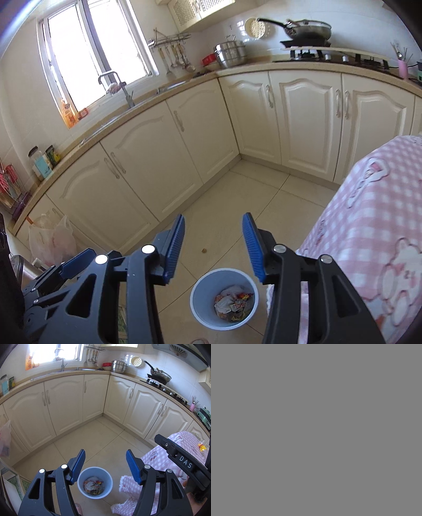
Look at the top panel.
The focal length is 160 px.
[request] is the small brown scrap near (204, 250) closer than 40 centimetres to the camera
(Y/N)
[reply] N
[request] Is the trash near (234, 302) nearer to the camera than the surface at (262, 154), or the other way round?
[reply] trash near (234, 302)
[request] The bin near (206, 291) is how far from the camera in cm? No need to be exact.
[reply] 57
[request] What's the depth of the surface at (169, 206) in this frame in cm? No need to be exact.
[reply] 108
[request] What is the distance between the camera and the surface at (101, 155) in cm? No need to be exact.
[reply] 69
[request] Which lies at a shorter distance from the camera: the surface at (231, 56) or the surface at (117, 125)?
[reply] surface at (117, 125)
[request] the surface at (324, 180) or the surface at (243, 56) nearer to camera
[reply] surface at (324, 180)
